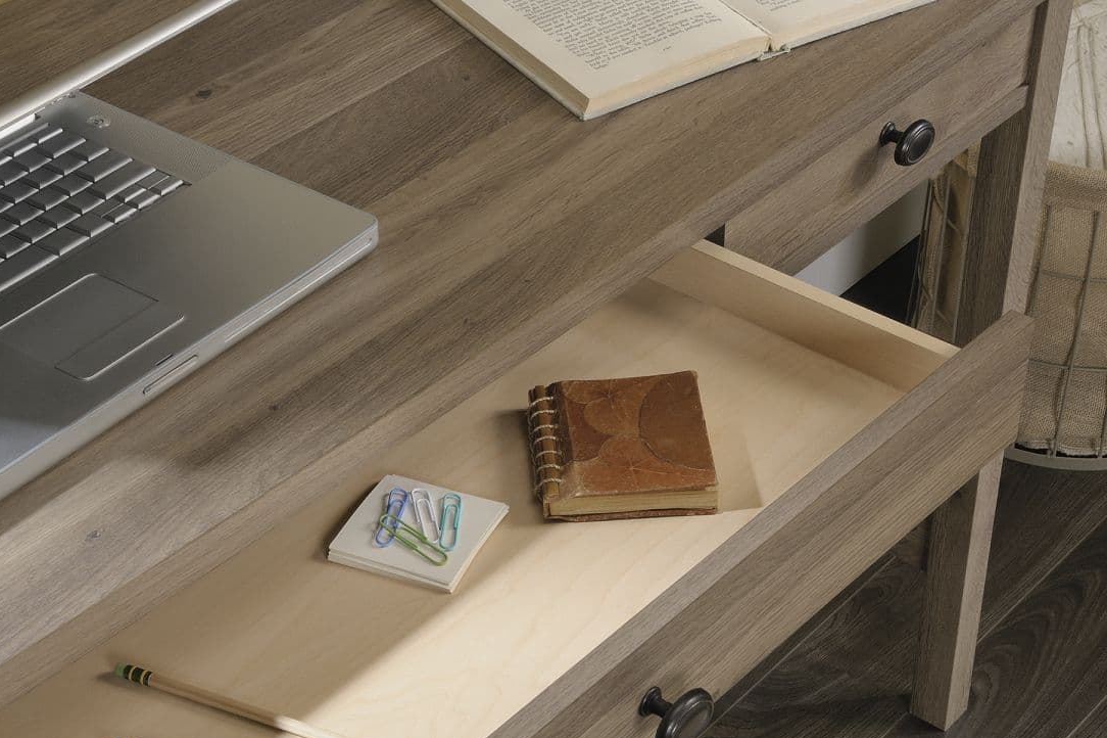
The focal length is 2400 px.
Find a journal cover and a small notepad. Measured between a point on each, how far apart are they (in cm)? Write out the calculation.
Journal cover: at (622, 448), depth ≈ 136.1 cm
Small notepad: at (401, 557), depth ≈ 131.8 cm
Offset across the image ≈ 13.7 cm
Depth offset = 136.1 - 131.8 = 4.3 cm
Straight-line distance = √(offset across the image² + depth offset²) = √(13.7² + 4.3²) = 14.4 cm
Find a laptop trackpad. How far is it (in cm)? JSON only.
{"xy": [89, 326], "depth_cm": 110.8}
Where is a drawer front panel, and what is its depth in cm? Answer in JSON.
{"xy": [874, 165], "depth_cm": 132.9}
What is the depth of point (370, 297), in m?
1.146
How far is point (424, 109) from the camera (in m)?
1.254
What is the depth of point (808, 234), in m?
1.333
